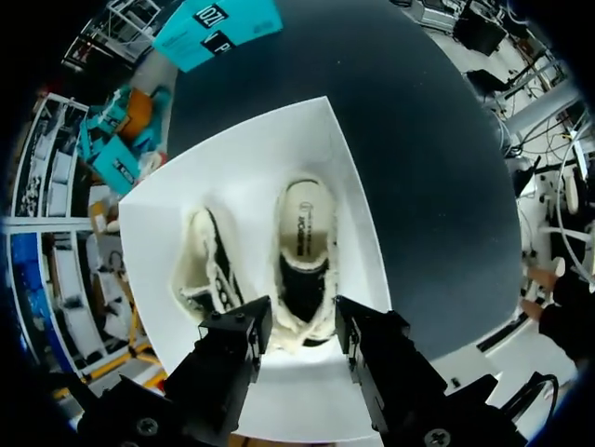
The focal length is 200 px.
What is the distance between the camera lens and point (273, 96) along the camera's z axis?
286 millimetres

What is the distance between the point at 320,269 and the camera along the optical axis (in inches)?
8.01

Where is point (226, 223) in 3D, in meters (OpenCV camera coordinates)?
(-0.121, -0.012, 0.281)

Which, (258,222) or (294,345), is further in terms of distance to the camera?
(258,222)

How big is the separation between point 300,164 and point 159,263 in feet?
0.858

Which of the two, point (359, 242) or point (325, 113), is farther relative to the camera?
point (359, 242)

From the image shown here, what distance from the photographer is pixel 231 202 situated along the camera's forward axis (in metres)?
0.292

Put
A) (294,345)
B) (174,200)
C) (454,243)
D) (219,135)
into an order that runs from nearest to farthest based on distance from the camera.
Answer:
(219,135), (294,345), (454,243), (174,200)

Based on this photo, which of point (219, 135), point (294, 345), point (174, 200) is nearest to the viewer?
point (219, 135)

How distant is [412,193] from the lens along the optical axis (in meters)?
0.256

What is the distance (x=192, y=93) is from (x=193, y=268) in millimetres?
393

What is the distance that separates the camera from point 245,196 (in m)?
0.289

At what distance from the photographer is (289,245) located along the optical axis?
256 millimetres

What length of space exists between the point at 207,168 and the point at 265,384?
0.379m

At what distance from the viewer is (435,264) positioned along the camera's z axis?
251 millimetres

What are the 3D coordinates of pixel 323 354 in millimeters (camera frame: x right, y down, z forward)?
(29, 199, 273)

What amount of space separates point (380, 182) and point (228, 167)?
0.686 feet

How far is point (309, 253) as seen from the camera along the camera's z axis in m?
0.256

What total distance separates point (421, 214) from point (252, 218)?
0.253m

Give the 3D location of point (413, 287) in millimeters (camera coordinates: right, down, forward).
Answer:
(161, 84, 257)

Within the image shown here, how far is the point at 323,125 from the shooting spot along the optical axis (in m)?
0.181

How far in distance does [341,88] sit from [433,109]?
0.555 ft

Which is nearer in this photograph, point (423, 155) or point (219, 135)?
point (219, 135)
